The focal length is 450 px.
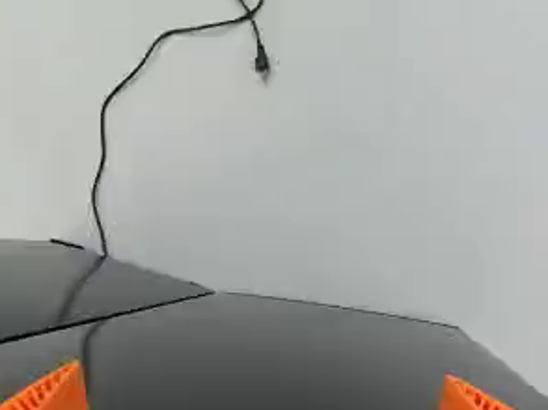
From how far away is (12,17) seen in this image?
1115 mm

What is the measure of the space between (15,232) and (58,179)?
0.17 meters

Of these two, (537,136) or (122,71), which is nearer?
(537,136)

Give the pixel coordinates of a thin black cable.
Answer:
[142,62]

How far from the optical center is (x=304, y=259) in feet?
2.91

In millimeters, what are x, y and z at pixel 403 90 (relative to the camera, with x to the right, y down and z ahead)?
(242, -208, 897)

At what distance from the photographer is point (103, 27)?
105.7cm

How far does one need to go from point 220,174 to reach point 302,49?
292 millimetres

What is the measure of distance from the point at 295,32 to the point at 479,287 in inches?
23.95

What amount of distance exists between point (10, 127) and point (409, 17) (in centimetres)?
90.1

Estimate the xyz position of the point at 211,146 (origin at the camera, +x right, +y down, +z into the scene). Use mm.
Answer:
(-131, -116, 965)

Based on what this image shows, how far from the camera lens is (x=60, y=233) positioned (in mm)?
1019

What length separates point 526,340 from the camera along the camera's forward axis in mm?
778

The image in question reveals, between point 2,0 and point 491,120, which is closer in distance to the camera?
point 491,120

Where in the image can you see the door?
[269,379]

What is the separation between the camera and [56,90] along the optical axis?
3.494 feet

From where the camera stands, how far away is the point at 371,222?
2.859 ft

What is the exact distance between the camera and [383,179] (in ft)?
2.88

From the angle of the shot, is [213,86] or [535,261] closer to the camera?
[535,261]
